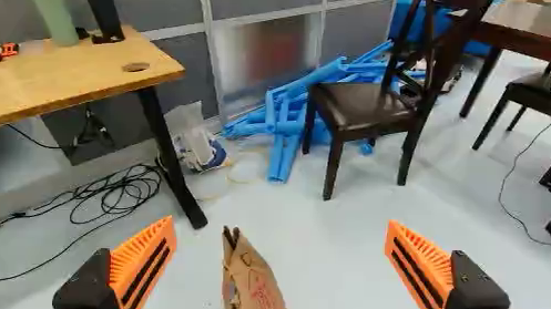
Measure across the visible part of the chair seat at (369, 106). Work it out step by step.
Actual span ≈ 39.4 cm
Endpoints: (318, 106), (406, 106)
Apparent span = 406 - 318 = 88 px
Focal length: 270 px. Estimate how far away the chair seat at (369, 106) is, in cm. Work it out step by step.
Distance from the camera = focal length × actual span / apparent span = 270 × 39.4 / 88 = 120.9 cm
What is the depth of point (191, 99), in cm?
152.4
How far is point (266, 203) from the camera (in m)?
1.32
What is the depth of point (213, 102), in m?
1.63
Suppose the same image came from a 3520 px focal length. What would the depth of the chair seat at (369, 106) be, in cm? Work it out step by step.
Distance from the camera = focal length × actual span / apparent span = 3520 × 39.4 / 88 = 1576.0 cm
